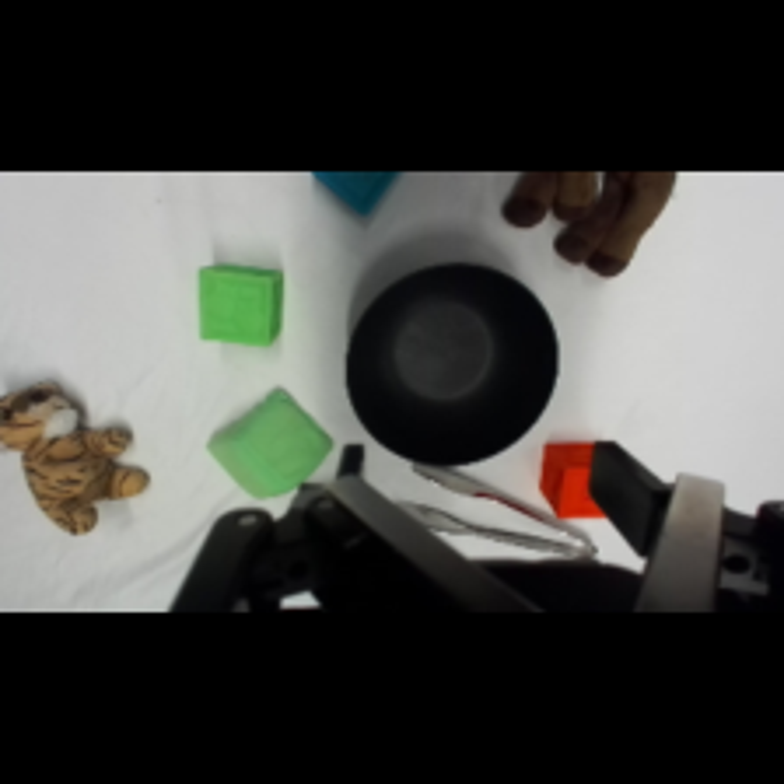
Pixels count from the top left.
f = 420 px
### Would you mind estimating how wide the green cube at (274,446) is? Measure in cm. Number only.
9.2

### From this vantage point, how far off is the green cube at (274,446)? Measure in cm. Number only.
39.5

